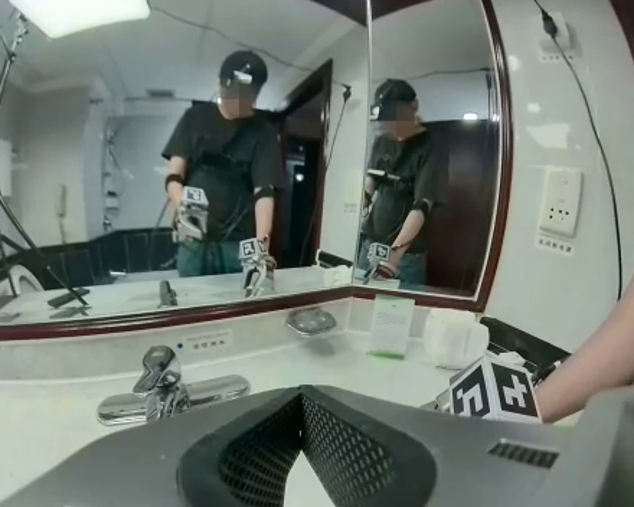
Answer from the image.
(1) If I'm looking through this camera, how far away is pixel (209, 198) (m)?
Solution: 0.891
(2) In this picture, how far from the camera is pixel (143, 141) (m)?
Solution: 1.681
(3) Could you tell me how far apart pixel (113, 239) and pixel (432, 310) really are (m)?
Solution: 2.485
(4) Pixel (335, 235) closer than 2.2 m to the lens?
Solution: Yes
